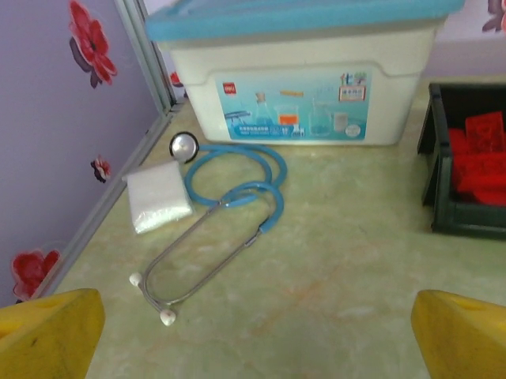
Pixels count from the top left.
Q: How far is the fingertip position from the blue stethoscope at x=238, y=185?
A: around 27.4 centimetres
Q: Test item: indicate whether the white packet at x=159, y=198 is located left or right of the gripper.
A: left
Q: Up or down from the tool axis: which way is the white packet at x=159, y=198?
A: down
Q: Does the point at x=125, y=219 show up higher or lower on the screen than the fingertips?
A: higher
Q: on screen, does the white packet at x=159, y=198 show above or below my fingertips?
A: above
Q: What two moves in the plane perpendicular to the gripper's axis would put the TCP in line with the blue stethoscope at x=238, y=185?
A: 2.3 centimetres left, then 10.3 centimetres down
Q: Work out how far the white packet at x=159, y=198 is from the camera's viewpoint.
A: around 36.5 centimetres
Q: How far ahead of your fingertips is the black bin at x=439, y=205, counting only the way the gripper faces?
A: around 16.2 centimetres
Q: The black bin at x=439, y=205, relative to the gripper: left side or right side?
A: right
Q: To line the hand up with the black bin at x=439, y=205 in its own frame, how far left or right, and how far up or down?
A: 15.8 centimetres right, then 7.1 centimetres down
